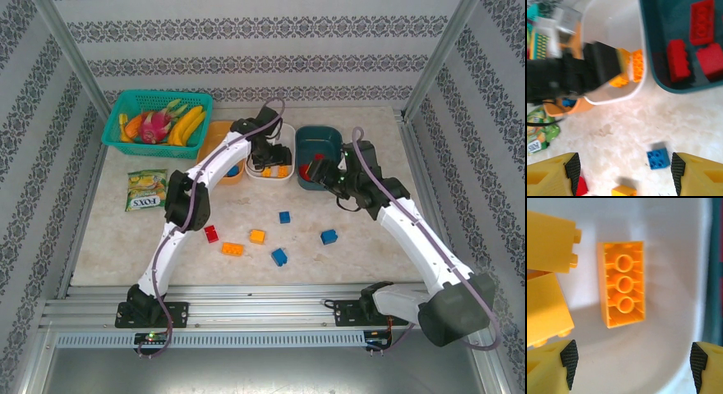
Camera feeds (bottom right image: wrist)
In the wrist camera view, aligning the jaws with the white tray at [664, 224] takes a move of 0.02 m right and 0.05 m up.
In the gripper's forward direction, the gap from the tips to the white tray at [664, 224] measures 0.07 m.
